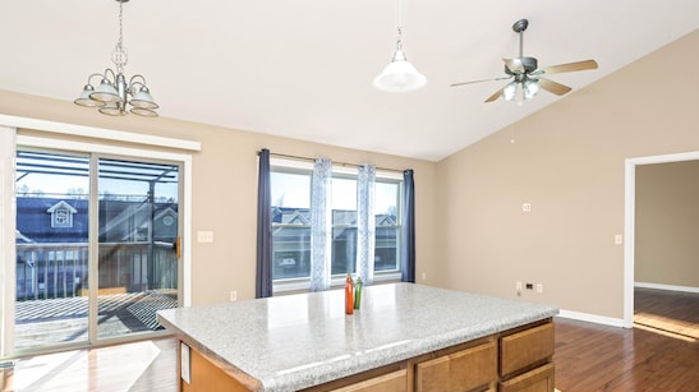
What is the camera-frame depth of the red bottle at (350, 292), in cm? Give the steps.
Opposite edges: (349, 274), (349, 315)
Physical span across the view ≈ 18.5 cm
Span in pixels = 315 - 274 = 41 px
Focal length ≈ 390 px
Distance = focal length · physical span / span in pixels = 390 · 18.5 / 41 = 176.0 cm
